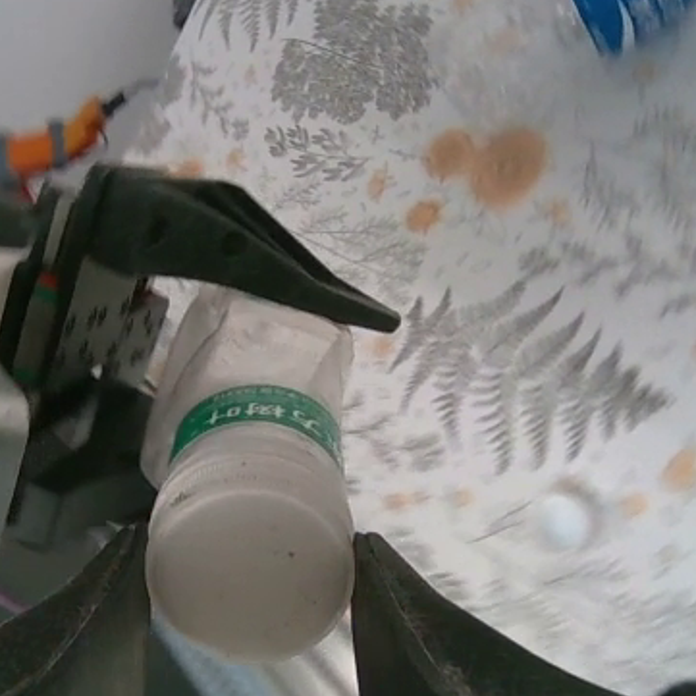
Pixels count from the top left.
Straight-line range from the fingertips to the white round plastic cap near (245, 575): 1.3 cm.
